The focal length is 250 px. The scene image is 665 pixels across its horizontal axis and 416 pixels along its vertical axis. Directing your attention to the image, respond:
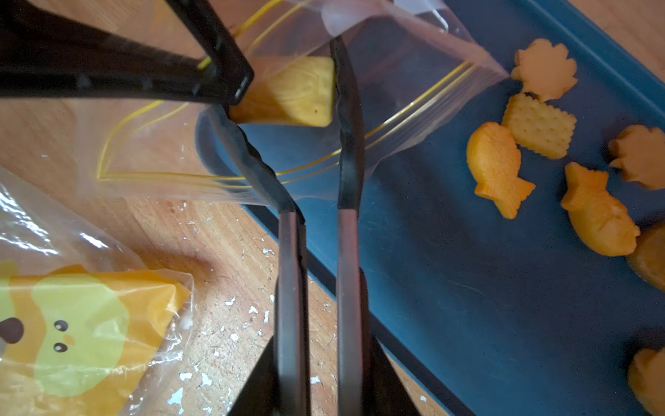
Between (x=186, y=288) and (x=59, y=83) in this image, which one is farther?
(x=186, y=288)

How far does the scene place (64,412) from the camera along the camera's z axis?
15.2 centimetres

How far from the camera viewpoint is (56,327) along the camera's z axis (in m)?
0.144

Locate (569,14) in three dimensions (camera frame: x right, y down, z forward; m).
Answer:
(0.182, -0.139, 0.197)

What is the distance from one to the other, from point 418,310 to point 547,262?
0.335ft

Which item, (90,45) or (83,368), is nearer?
(90,45)

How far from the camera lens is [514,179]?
18.2cm

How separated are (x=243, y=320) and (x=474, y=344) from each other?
170 millimetres

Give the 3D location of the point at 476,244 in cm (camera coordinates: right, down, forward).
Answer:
(10.7, 2.5, 19.0)

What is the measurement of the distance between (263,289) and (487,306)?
0.547ft

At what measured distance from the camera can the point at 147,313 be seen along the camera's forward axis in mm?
157

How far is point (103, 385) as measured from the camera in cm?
16.0

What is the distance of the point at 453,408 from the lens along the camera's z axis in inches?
7.03

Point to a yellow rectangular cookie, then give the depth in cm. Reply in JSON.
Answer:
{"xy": [302, 93], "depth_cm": 10.7}

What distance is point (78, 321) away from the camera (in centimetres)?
14.6

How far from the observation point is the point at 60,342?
148 mm

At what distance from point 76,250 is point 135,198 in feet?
0.158
